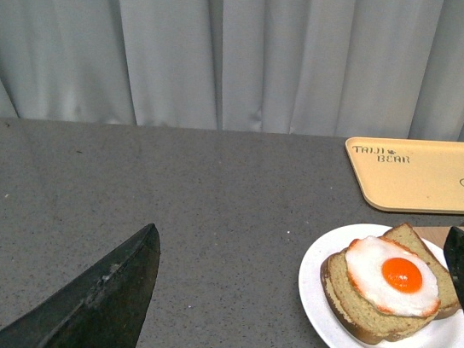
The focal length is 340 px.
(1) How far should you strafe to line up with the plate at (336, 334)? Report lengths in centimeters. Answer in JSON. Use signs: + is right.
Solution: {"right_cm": 5.7}
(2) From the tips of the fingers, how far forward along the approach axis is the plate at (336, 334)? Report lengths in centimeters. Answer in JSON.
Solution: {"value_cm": 12.9}
